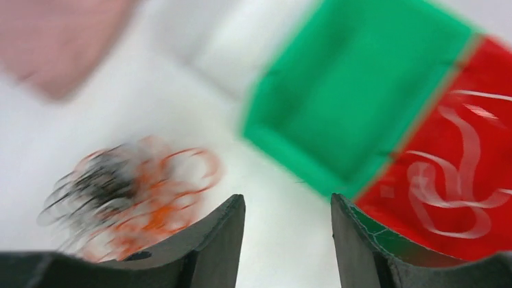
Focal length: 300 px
[request] How far do the fingertips need to slide left or right to match up with the pink cloth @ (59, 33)?
[reply] Left by 243 mm
[request] By how much should the gripper move forward to bring its tips level with the pink cloth?
[reply] 224 mm
